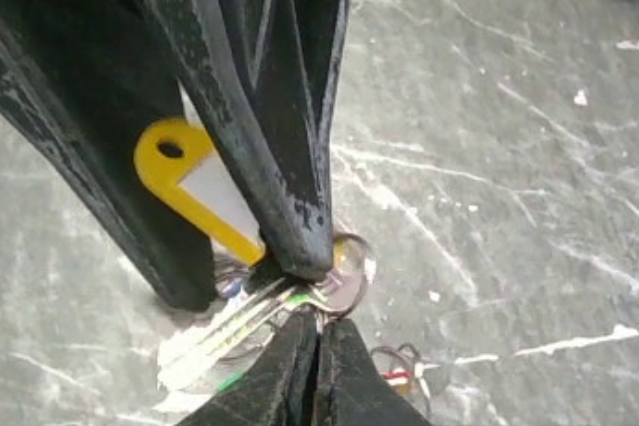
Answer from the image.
Which direction, right or left, in the image should the yellow tag at pixel <178, 163> be carried to place it onto the silver key at pixel <334, 297>?
Answer: right
Does moving the yellow tag at pixel <178, 163> to the image centre require decreasing its x-coordinate?
Answer: no
